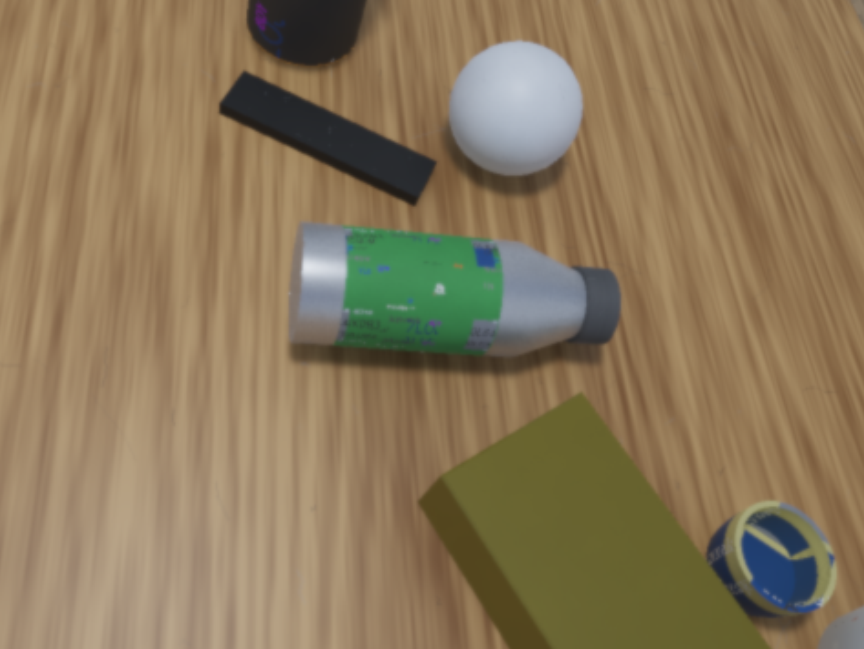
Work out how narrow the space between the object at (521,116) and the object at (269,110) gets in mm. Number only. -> 12
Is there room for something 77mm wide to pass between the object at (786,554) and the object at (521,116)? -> yes
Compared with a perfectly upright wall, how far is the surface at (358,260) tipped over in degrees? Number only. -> 85
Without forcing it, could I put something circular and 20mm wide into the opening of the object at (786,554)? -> yes
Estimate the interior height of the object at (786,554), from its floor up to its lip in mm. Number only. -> 19
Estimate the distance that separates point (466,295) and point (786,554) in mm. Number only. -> 155
